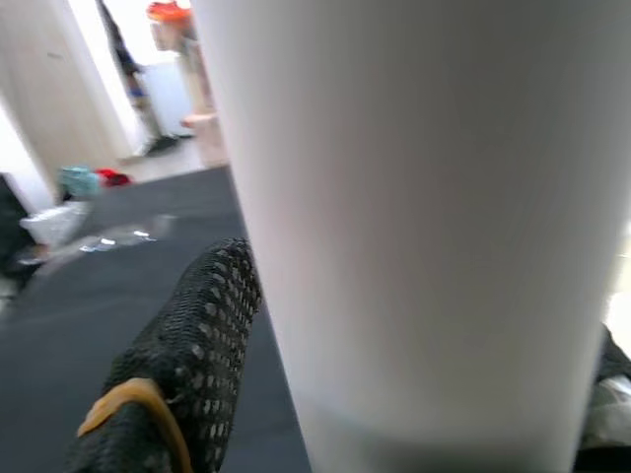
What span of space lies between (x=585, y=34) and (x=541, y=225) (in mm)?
22

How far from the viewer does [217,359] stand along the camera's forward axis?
2.46 inches

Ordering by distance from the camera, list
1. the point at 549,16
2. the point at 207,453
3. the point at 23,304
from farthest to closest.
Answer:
the point at 23,304 → the point at 207,453 → the point at 549,16

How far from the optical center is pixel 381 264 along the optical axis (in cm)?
5.3

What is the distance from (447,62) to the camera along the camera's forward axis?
4.2cm

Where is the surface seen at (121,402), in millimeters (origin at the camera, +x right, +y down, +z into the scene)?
(-29, 26, 61)

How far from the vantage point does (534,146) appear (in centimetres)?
4.7

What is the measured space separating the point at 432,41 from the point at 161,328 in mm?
53

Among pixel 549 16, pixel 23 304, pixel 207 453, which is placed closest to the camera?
pixel 549 16

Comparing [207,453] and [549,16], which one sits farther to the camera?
[207,453]

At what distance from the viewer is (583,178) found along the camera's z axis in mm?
50

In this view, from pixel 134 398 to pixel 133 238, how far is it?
48.7 cm

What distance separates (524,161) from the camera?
0.047 m

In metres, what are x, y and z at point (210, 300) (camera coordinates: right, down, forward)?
(-0.018, 0.011, 0.068)

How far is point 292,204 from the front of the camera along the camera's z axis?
5.4cm

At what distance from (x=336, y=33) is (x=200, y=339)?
0.047 meters

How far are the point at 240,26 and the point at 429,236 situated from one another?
0.034m

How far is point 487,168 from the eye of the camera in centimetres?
4.7

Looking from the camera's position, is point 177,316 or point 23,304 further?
point 23,304

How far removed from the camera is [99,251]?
0.489 meters

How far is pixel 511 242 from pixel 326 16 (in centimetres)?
3.5

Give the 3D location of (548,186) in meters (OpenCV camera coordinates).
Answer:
(0.029, -0.006, 0.049)
